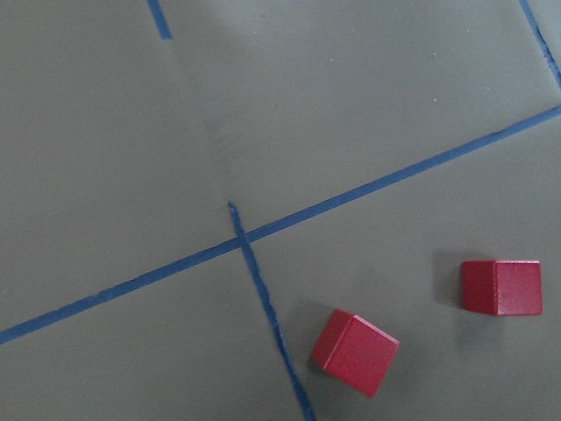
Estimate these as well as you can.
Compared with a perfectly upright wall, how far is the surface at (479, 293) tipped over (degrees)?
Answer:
12
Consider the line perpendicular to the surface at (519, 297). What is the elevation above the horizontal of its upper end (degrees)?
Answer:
85
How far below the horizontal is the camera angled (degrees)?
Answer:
78
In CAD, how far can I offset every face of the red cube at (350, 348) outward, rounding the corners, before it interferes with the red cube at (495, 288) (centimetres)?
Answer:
9
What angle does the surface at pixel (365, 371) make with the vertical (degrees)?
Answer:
87
